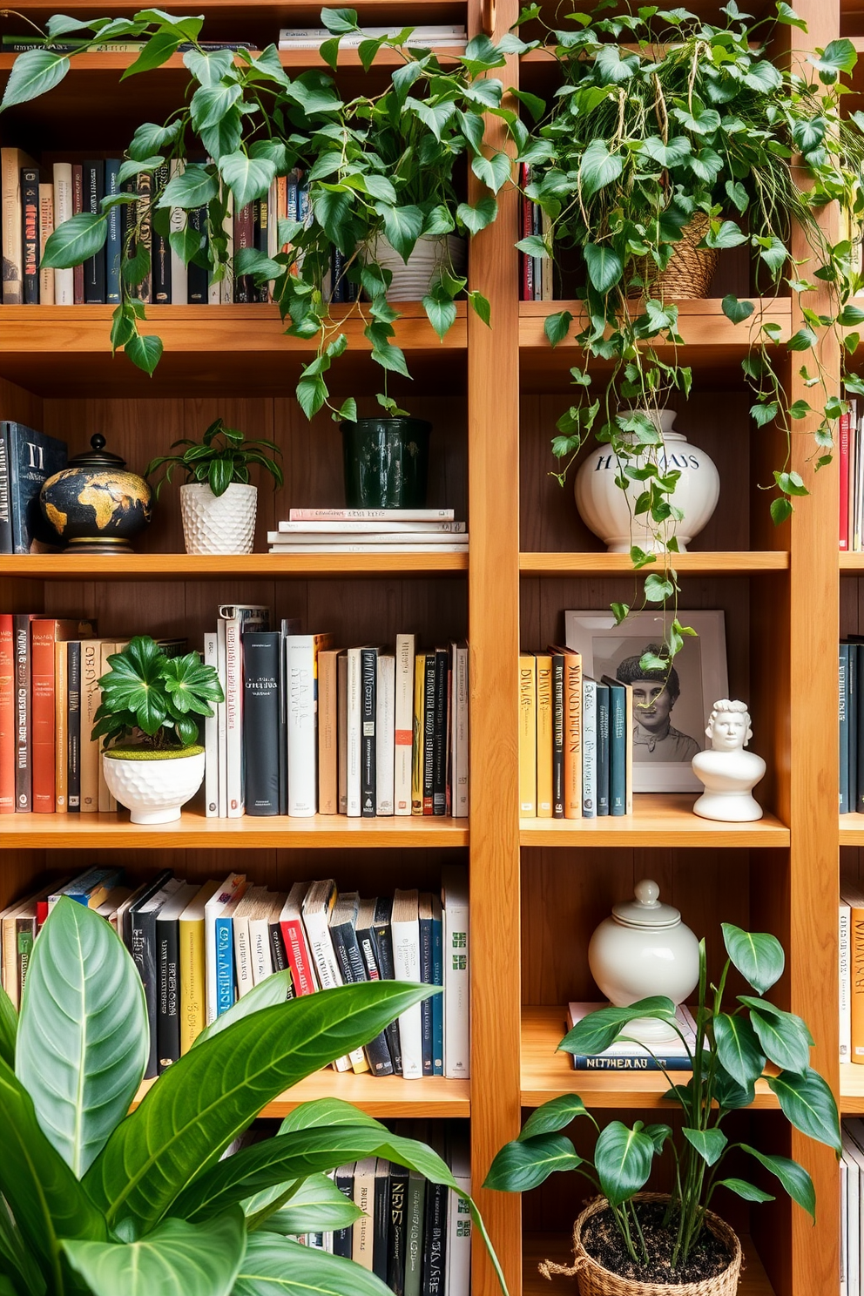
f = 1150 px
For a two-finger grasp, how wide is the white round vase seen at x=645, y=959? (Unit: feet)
0.5

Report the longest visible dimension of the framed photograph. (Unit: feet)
0.9

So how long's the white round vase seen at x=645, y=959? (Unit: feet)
0.7

